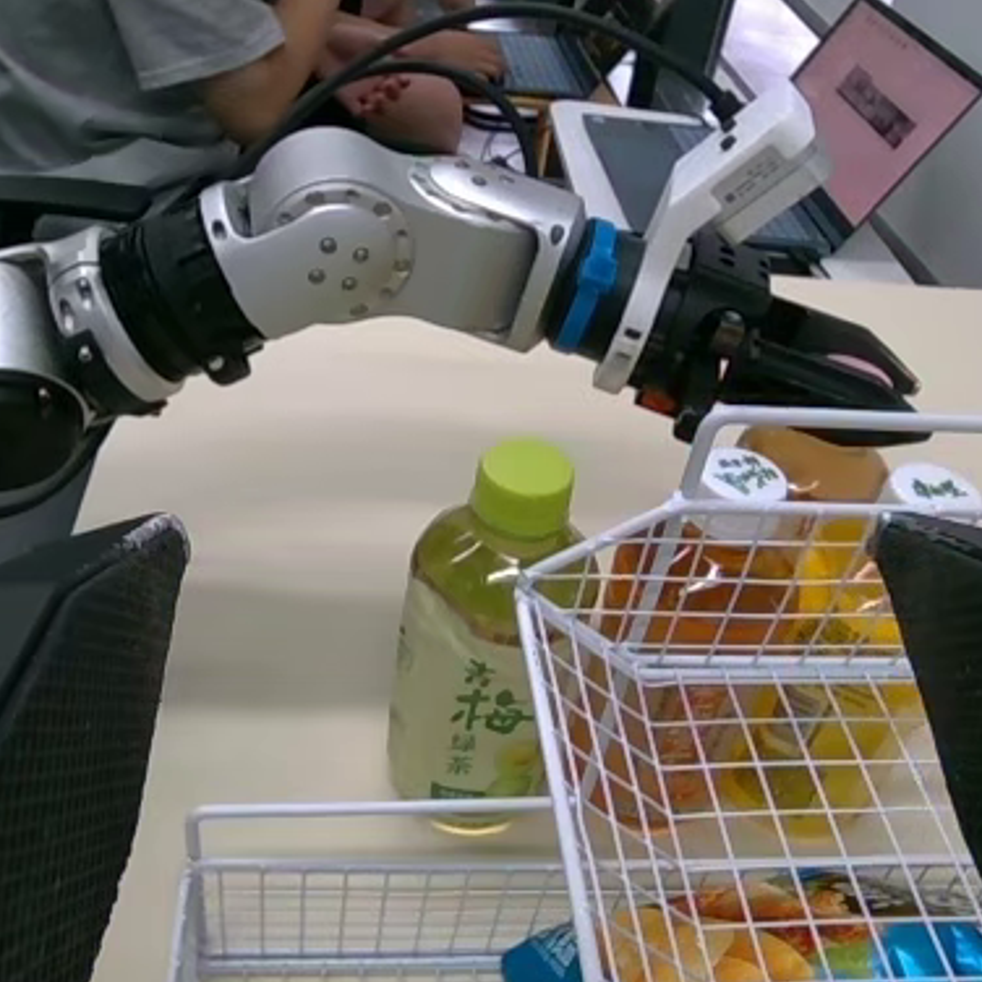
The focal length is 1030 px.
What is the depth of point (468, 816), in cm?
37.8
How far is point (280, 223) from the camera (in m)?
0.344
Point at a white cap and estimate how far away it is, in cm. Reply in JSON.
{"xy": [748, 479], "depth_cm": 31.7}
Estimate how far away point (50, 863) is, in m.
0.070
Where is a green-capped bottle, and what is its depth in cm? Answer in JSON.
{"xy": [463, 709], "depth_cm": 34.7}
